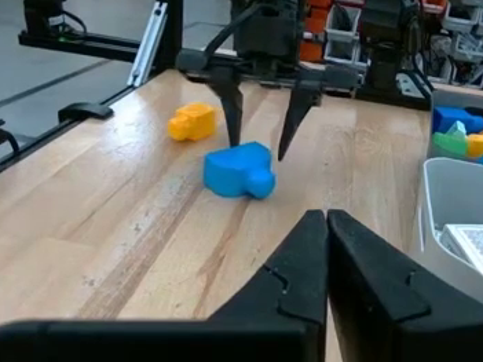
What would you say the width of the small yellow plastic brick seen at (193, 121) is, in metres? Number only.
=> 0.054
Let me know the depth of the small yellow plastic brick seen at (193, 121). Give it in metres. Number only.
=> 0.516
